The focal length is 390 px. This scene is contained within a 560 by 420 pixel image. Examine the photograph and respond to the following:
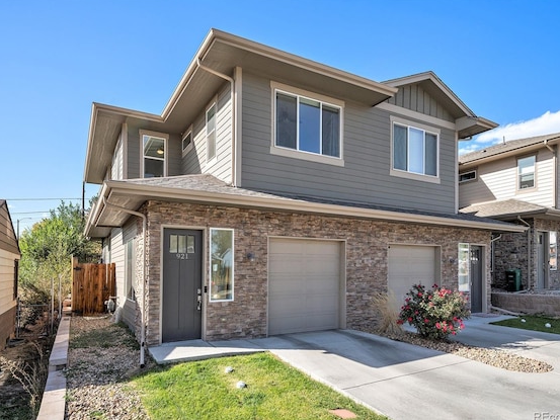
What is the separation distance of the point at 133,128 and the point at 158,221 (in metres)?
5.28

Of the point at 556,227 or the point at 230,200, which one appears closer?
the point at 230,200

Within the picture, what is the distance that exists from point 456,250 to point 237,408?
928 centimetres

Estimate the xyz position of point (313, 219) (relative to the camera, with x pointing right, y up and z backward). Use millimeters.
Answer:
(758, -206, -8864)

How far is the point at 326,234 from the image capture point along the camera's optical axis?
9065 mm

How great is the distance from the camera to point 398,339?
8.05 meters

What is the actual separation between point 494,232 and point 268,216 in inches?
387

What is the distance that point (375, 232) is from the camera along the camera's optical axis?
9.91 metres

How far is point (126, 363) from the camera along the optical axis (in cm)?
636

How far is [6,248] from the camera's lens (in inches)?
385

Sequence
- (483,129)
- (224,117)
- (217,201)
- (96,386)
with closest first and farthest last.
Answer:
(96,386)
(217,201)
(224,117)
(483,129)

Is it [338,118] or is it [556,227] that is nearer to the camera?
[338,118]

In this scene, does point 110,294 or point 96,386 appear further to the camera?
point 110,294

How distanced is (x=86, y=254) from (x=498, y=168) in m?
22.3

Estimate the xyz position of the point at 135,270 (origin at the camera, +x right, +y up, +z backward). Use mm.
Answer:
(-3191, -1336, -8511)

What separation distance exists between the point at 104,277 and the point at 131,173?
3810 mm

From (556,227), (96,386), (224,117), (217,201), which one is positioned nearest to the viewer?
(96,386)

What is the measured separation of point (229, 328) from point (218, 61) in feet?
17.5

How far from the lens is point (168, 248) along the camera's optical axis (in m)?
7.37

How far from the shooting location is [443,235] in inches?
449

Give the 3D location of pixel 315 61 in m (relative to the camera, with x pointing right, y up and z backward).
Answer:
(0.76, 3.19, -8.33)

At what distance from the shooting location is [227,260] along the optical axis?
775 centimetres

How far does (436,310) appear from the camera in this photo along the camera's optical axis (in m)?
7.73
